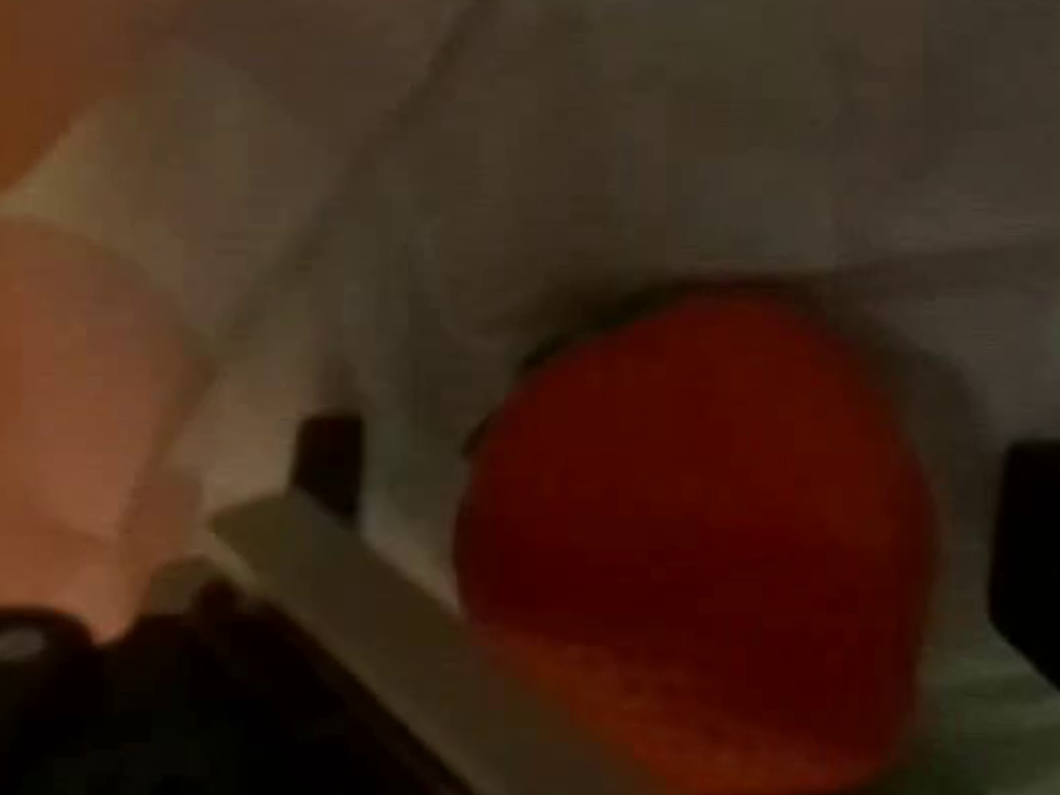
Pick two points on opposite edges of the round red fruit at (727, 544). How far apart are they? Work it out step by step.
True size ≈ 4.6 cm
Opposite edges: (453, 544), (938, 544)
Size in pixels = 938 - 453 = 485 px
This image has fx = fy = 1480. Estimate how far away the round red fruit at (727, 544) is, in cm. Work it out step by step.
Depth = focal length · true size / size in pixels = 1480 · 4.6 / 485 = 14.0 cm
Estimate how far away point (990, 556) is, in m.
0.161
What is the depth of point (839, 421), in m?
0.138
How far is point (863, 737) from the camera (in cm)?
13.7
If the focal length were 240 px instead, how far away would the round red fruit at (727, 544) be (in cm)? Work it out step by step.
Depth = focal length · true size / size in pixels = 240 · 4.6 / 485 = 2.3 cm
